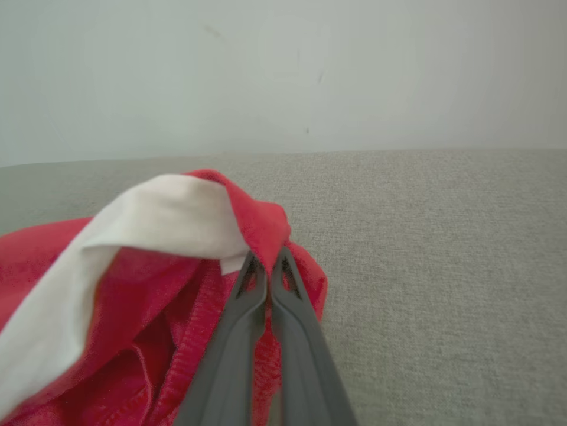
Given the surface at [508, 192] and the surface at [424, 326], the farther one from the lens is the surface at [508, 192].
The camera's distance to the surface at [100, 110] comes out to fifty-eight centimetres.
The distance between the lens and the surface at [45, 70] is fifty-four centimetres.
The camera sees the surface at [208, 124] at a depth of fifty-six centimetres.
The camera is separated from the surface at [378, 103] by forty-eight centimetres.
